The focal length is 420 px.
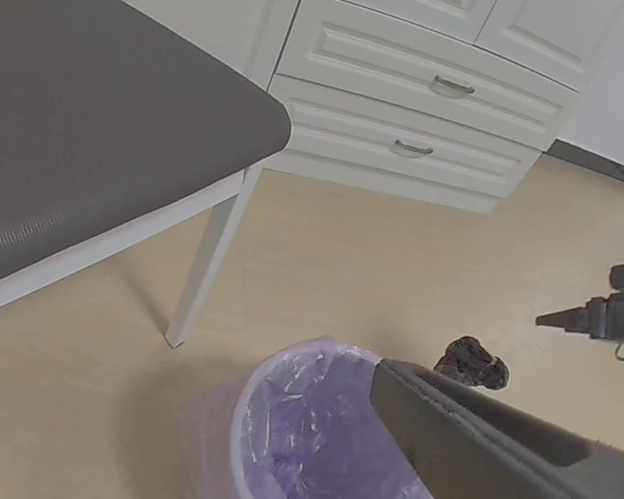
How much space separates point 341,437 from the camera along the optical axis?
52.4 cm

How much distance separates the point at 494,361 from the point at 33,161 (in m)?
0.702

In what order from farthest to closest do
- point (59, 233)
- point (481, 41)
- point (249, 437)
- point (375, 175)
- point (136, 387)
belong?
point (375, 175) > point (481, 41) > point (136, 387) > point (249, 437) > point (59, 233)

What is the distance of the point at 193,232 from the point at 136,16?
0.486m

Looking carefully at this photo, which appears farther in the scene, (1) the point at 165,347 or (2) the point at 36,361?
(1) the point at 165,347

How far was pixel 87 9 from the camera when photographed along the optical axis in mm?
356

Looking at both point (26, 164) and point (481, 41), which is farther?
point (481, 41)

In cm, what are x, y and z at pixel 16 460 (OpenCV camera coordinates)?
(-35.0, 29.5, 43.3)

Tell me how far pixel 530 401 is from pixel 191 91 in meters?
0.933

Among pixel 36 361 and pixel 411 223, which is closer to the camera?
pixel 36 361

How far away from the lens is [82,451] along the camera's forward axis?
0.485 meters

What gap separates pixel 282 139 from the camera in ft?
1.152

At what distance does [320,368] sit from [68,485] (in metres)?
0.351

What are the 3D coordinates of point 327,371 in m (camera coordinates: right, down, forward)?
(0.020, 0.133, 0.471)

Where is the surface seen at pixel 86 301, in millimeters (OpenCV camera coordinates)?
(-354, 96, 614)

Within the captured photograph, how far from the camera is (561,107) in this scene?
1028mm

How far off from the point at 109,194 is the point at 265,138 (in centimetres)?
14.5

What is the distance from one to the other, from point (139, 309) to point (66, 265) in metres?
0.417

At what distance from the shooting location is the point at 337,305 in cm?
84.5

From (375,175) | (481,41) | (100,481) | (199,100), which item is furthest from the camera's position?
(375,175)

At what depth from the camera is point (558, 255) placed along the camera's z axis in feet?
4.447

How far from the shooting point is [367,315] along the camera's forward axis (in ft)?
2.821

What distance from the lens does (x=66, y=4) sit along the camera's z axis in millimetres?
349
